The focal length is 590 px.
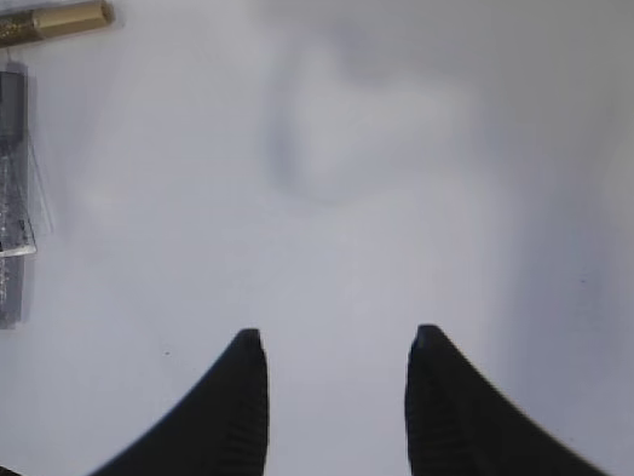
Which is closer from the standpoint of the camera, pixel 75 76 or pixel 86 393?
pixel 75 76

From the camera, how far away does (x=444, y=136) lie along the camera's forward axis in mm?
276

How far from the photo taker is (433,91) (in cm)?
27.2

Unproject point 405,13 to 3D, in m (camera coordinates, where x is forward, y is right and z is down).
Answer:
(0.267, 0.040, -0.102)

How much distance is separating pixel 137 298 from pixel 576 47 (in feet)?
0.802

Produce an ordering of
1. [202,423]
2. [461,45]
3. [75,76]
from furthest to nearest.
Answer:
[75,76] > [461,45] > [202,423]

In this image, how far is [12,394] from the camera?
1.098 ft

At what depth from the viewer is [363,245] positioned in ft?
0.959

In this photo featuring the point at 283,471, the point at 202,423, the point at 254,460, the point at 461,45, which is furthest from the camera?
the point at 283,471

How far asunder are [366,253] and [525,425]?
21.2 centimetres

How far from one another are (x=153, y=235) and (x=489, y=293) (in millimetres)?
170

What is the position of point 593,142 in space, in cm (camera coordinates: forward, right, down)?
(26.8, 12.7, -4.4)

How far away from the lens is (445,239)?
0.286 meters

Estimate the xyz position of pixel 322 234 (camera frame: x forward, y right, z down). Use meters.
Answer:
(0.294, 0.003, -0.002)

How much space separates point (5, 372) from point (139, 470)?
301 mm

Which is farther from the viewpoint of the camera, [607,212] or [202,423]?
[607,212]

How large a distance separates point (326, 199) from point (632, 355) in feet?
0.547

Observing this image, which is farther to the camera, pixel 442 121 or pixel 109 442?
pixel 109 442

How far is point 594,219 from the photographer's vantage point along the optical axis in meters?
0.275

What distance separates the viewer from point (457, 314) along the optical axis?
0.963 feet

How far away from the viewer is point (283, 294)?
30.3cm

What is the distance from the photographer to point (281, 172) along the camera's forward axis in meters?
0.290

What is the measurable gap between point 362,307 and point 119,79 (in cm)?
16.3
